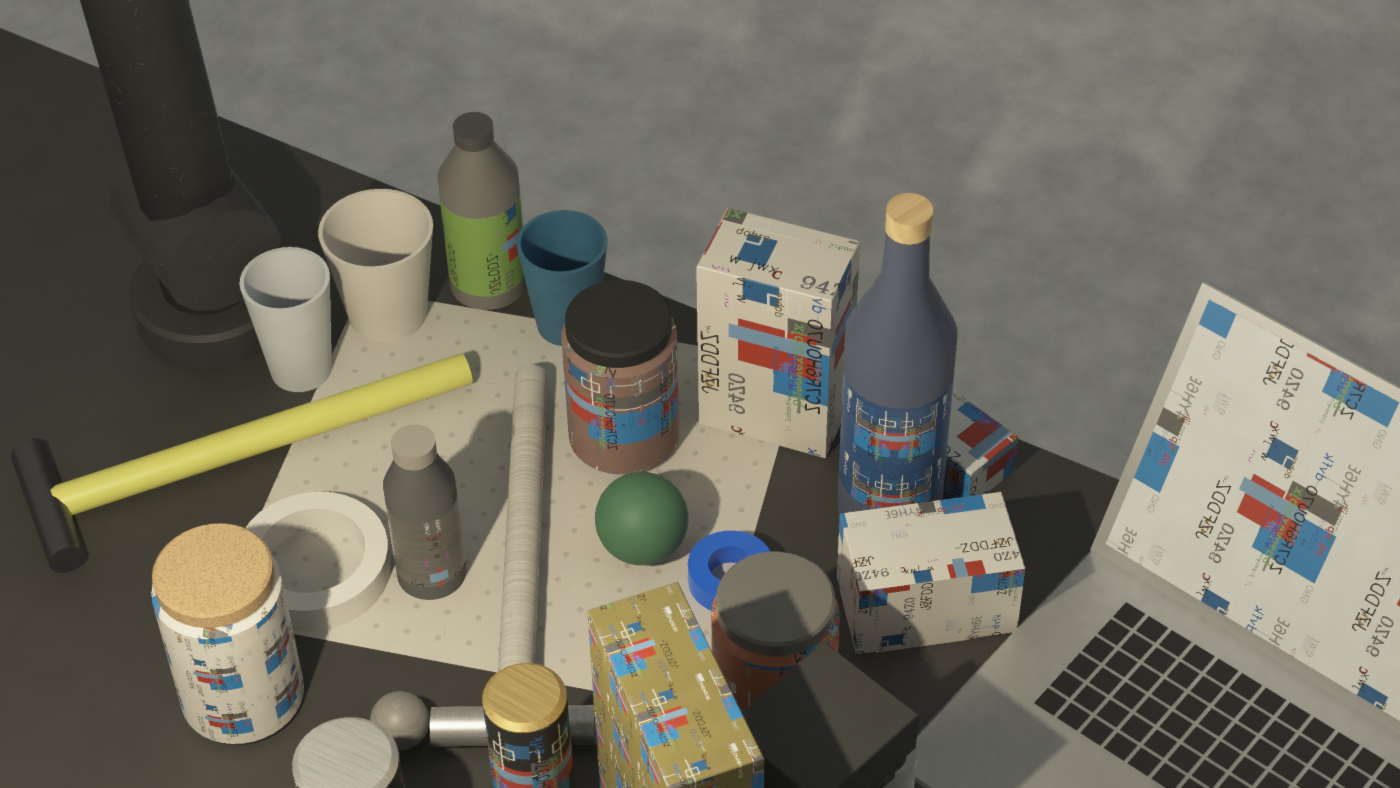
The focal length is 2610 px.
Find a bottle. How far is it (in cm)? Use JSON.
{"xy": [481, 216], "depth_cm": 196.6}
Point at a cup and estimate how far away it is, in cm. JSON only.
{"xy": [380, 242], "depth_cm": 202.8}
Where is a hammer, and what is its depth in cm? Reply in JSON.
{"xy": [208, 453], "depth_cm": 191.7}
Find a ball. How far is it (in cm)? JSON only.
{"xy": [641, 518], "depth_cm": 182.4}
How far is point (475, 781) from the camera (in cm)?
175.2
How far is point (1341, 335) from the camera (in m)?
3.223
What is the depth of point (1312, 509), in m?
1.755
